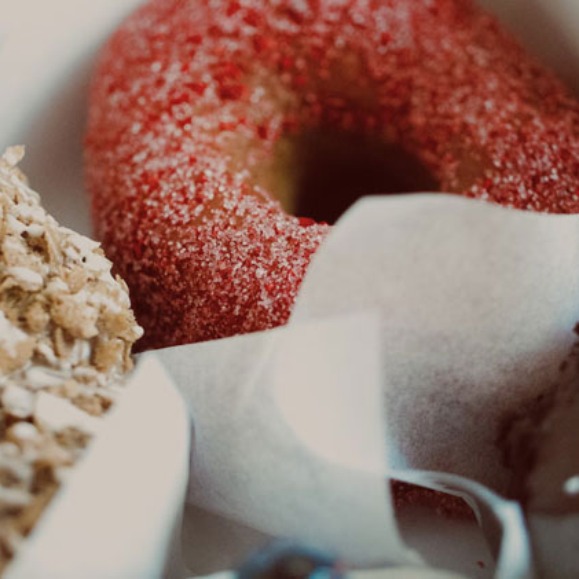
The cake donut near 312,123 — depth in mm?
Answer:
About 212 mm.
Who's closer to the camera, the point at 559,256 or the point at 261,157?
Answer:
Going with the point at 559,256.
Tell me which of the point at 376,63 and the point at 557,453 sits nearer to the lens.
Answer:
The point at 557,453 is closer to the camera.
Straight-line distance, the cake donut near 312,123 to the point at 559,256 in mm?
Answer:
About 56 mm, straight-line.
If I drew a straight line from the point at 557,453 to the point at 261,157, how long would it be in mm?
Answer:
Somewhere around 70 mm.
